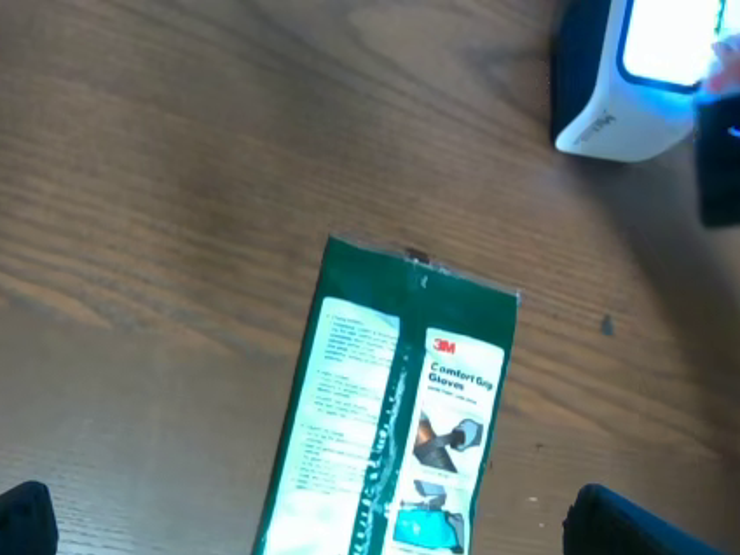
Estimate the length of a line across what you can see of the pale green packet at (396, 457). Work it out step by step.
Physical span ≈ 13.3 cm
Edge pixels: (283, 431), (480, 478)
Span in pixels = √((480 − 283)² + (478 − 431)²) = 203 px
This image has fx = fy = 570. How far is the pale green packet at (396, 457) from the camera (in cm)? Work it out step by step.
Depth = focal length × physical span / span in pixels = 570 × 13.3 / 203 = 37.3 cm
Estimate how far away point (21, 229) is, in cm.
33.4
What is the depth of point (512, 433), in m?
0.387
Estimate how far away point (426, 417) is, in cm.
36.0
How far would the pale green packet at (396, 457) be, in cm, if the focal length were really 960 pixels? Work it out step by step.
Depth = focal length × physical span / span in pixels = 960 × 13.3 / 203 = 62.9 cm
